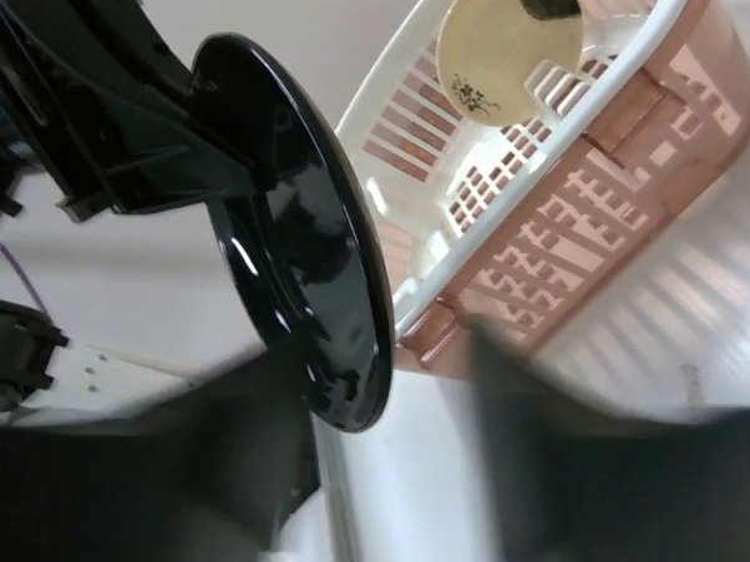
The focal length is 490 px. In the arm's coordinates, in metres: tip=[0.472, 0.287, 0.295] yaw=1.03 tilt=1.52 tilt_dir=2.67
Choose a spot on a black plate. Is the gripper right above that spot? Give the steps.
Black plate: at (297, 243)
Where the gripper would land: (739, 463)
Gap right in the picture ≈ -0.036 m
Gap up in the picture ≈ 0.040 m
Picture right, in the arm's axes = (cos(yaw), sin(yaw)) = (cos(1.03), sin(1.03)) = (0.515, 0.857)
Picture up, in the arm's axes = (-sin(yaw), cos(yaw)) = (-0.857, 0.515)
Move = gap right × picture right + gap up × picture up = -0.036 × (0.515, 0.857) + 0.040 × (-0.857, 0.515) = (-0.053, -0.010) m
Target = tip + move = (0.472, 0.287) + (-0.053, -0.010) = (0.419, 0.277) m
Length of the move = √((-0.053)² + (-0.010)²) = 0.054 m
Lined up (within 0.02 m)? 0.054 ≥ 0.02, so no
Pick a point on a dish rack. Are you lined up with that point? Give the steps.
Dish rack: at (505, 224)
Where the gripper would land: (739, 463)
Gap right in the picture ≈ -0.033 m
Gap up in the picture ≈ 0.119 m
Picture right, in the arm's axes = (cos(yaw), sin(yaw)) = (cos(1.03), sin(1.03)) = (0.515, 0.857)
Picture up, in the arm's axes = (-sin(yaw), cos(yaw)) = (-0.857, 0.515)
Move = gap right × picture right + gap up × picture up = -0.033 × (0.515, 0.857) + 0.119 × (-0.857, 0.515) = (-0.119, 0.033) m
Target = tip + move = (0.472, 0.287) + (-0.119, 0.033) = (0.353, 0.320) m
Length of the move = √((-0.119)² + 0.033²) = 0.123 m
Lined up (within 0.02 m)? 0.123 ≥ 0.02, so no
